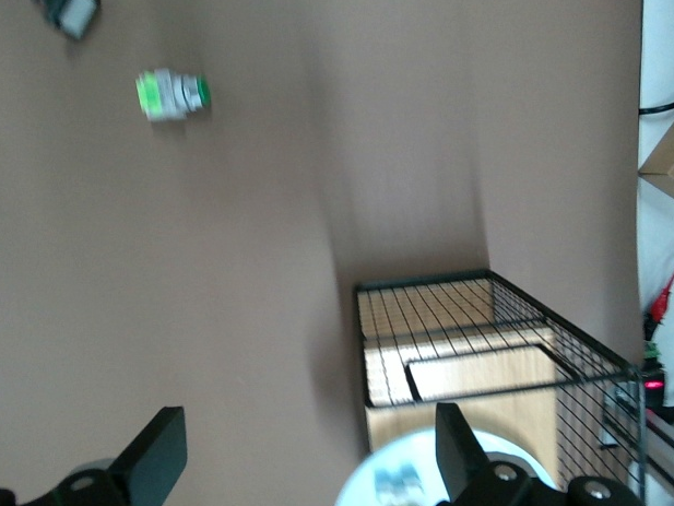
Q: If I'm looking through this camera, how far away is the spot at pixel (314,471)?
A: 53.2 centimetres
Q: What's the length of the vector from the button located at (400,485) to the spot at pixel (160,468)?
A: 25.5 centimetres
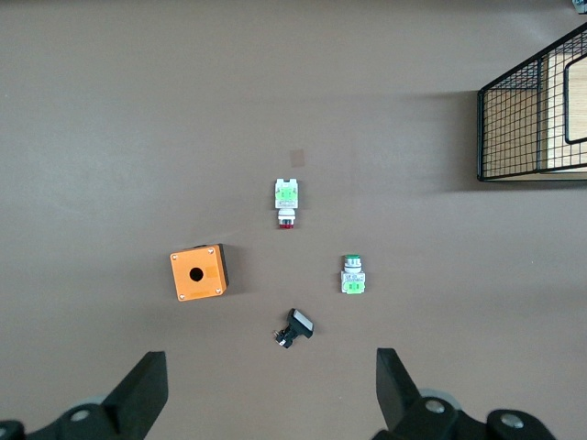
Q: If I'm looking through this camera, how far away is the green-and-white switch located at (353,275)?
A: 59.7 centimetres
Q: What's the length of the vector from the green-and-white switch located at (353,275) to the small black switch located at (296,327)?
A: 12.9 centimetres
